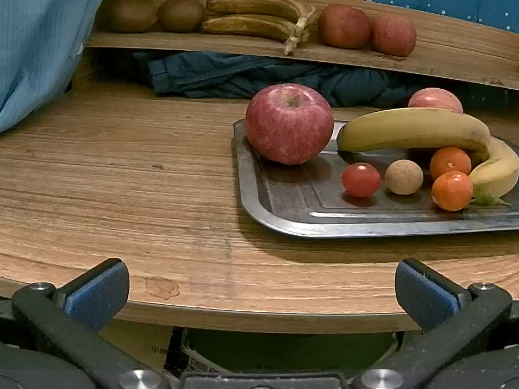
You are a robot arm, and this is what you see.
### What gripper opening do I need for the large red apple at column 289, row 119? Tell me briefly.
Edge to edge, the large red apple at column 289, row 119 spans 64 mm.

